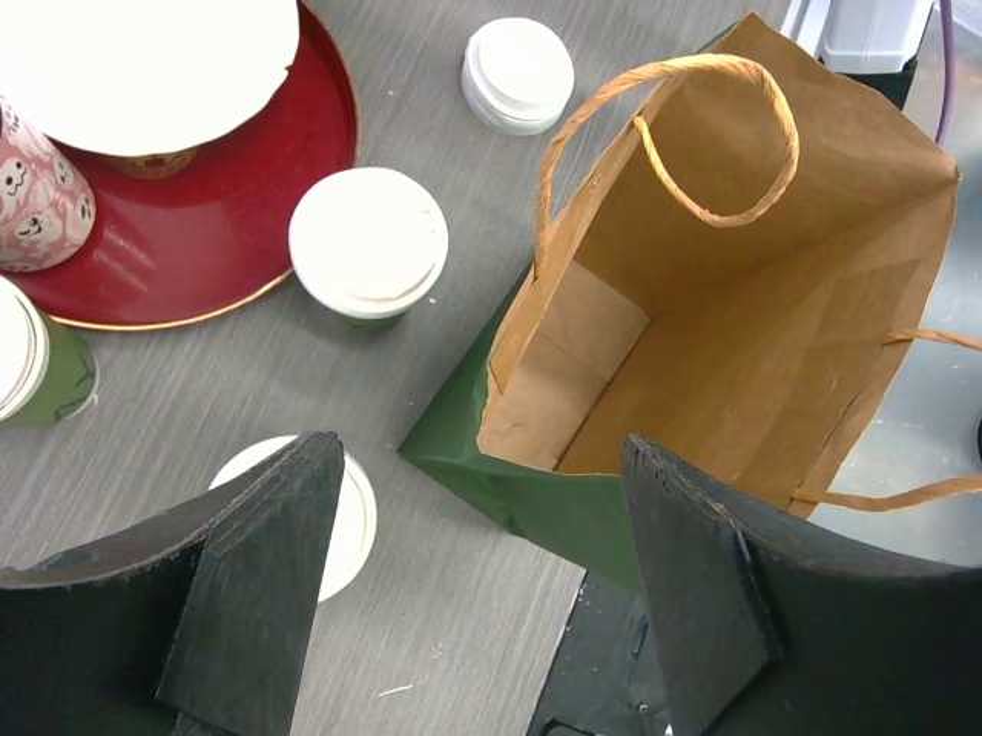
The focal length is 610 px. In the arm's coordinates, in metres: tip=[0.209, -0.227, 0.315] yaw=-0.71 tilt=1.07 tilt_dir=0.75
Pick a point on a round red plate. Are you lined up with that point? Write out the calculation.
Round red plate: at (186, 246)
Where the gripper would land if lowered straight down: (406, 471)
Offset right in the picture ≈ -0.159 m
Offset up in the picture ≈ 0.157 m
Picture right, in the arm's axes = (cos(yaw), sin(yaw)) = (cos(-0.71), sin(-0.71)) = (0.758, -0.652)
Picture up, in the arm's axes = (-sin(yaw), cos(yaw)) = (0.652, 0.758)
Move = offset right * picture right + offset up * picture up = -0.159 * (0.758, -0.652) + 0.157 * (0.652, 0.758) = (-0.018, 0.223) m
New position = tip + move = (0.209, -0.227) + (-0.018, 0.223) = (0.191, -0.004) m
Distance to move = sqrt((-0.018)^2 + 0.223^2) = 0.224 m
Lined up (within 0.02 m)? 0.224 >= 0.02, so no
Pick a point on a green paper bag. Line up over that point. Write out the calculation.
Green paper bag: at (683, 325)
Where the gripper would land if lowered straight down: (406, 471)
Offset right in the picture ≈ 0.186 m
Offset up in the picture ≈ 0.098 m
Picture right, in the arm's axes = (cos(yaw), sin(yaw)) = (cos(-0.71), sin(-0.71)) = (0.758, -0.652)
Picture up, in the arm's axes = (-sin(yaw), cos(yaw)) = (0.652, 0.758)
Move = offset right * picture right + offset up * picture up = 0.186 * (0.758, -0.652) + 0.098 * (0.652, 0.758) = (0.205, -0.047) m
New position = tip + move = (0.209, -0.227) + (0.205, -0.047) = (0.414, -0.274) m
Distance to move = sqrt(0.205^2 + (-0.047)^2) = 0.210 m
Lined up before the move (within 0.02 m)? 0.210 >= 0.02, so no
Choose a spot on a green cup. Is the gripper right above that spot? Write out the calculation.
Green cup: at (49, 371)
Where the gripper would land if lowered straight down: (406, 471)
Offset right in the picture ≈ -0.197 m
Offset up in the picture ≈ 0.051 m
Picture right, in the arm's axes = (cos(yaw), sin(yaw)) = (cos(-0.71), sin(-0.71)) = (0.758, -0.652)
Picture up, in the arm's axes = (-sin(yaw), cos(yaw)) = (0.652, 0.758)
Move = offset right * picture right + offset up * picture up = -0.197 * (0.758, -0.652) + 0.051 * (0.652, 0.758) = (-0.116, 0.167) m
New position = tip + move = (0.209, -0.227) + (-0.116, 0.167) = (0.093, -0.060) m
Distance to move = sqrt((-0.116)^2 + 0.167^2) = 0.203 m
Lined up (within 0.02 m)? 0.203 >= 0.02, so no
